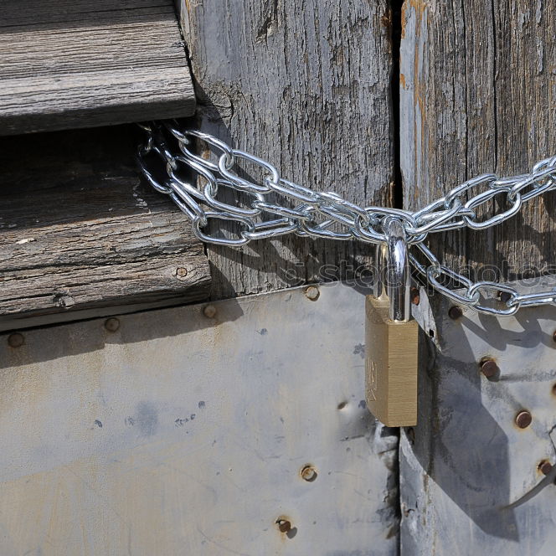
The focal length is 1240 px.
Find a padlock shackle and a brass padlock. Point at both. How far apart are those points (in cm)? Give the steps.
Padlock shackle: pixel (393, 271), depth ~ 40.5 cm
Brass padlock: pixel (391, 336), depth ~ 40.5 cm
Gap in the image plane ~ 2.1 cm
Depth gap = 40.5 - 40.5 = 0.0 cm
Distance = sqrt(gap in the image plane**2 + depth gap**2) = sqrt(2.1**2 + 0.0**2) = 2.1 cm
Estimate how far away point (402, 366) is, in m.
0.407
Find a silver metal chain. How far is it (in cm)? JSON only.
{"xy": [440, 216], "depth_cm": 41.3}
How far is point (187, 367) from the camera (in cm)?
43.0
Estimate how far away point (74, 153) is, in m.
0.422
